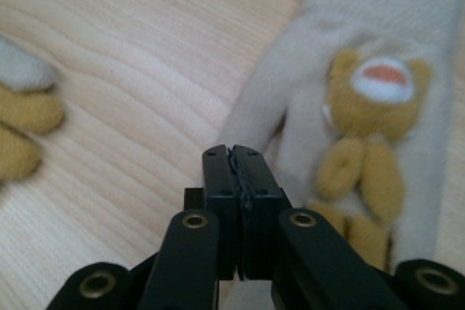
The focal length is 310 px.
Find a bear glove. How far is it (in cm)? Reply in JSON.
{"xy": [385, 86], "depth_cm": 11.6}
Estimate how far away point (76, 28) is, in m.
0.170
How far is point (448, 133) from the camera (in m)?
0.141
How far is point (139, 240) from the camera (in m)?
0.131
